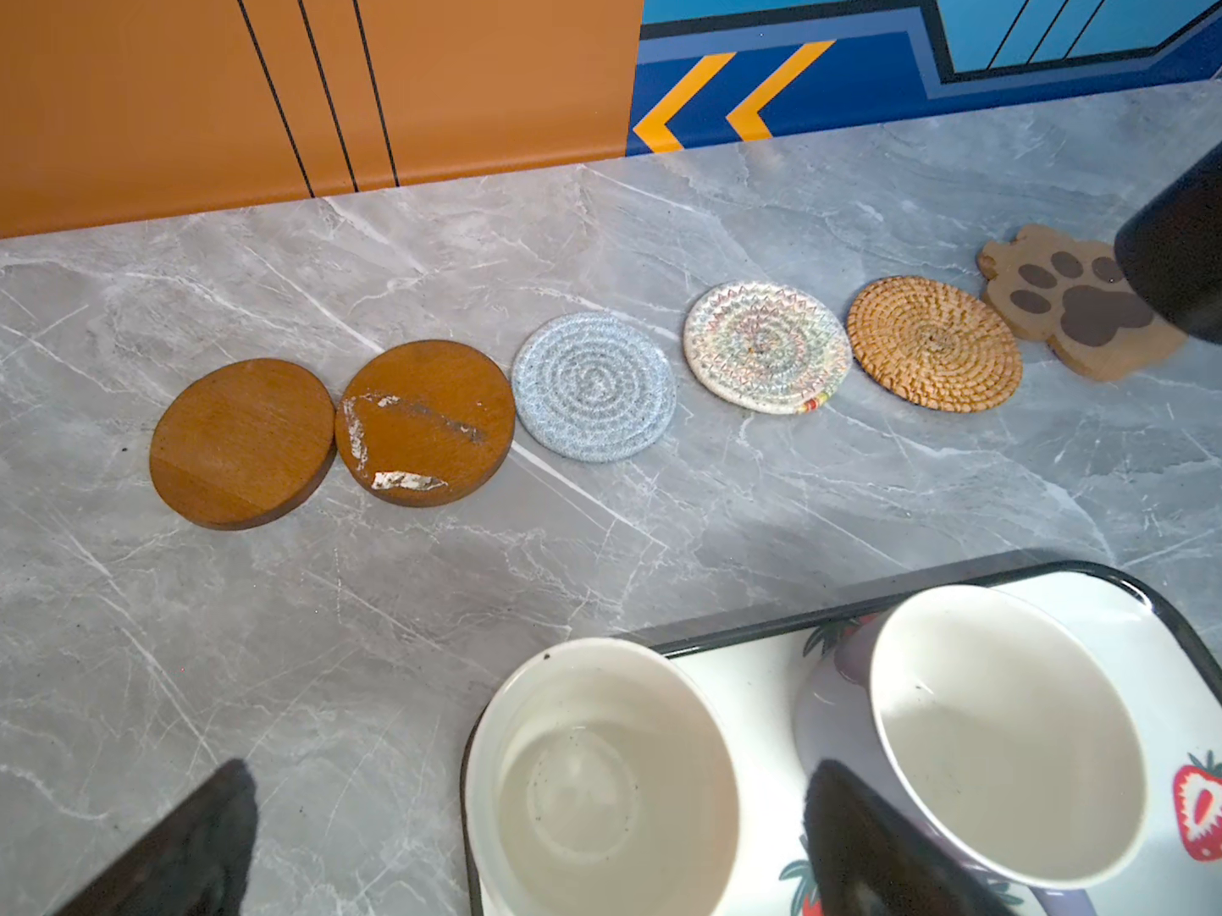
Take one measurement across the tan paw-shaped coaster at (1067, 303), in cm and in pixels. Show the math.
Real size ~ 11.6 cm
Edge pixels: (1017, 235), (1130, 372)
Size in pixels = sqrt((1130 - 1017)**2 + (372 - 235)**2) = 178 px
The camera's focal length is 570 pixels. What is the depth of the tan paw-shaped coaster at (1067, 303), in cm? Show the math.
Depth = focal length * real size / size in pixels = 570 * 11.6 / 178 = 37.1 cm
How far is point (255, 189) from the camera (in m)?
0.477
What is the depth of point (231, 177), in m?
0.466
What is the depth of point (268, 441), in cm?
34.0
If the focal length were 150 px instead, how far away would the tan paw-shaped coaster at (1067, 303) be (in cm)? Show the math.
Depth = focal length * real size / size in pixels = 150 * 11.6 / 178 = 9.8 cm
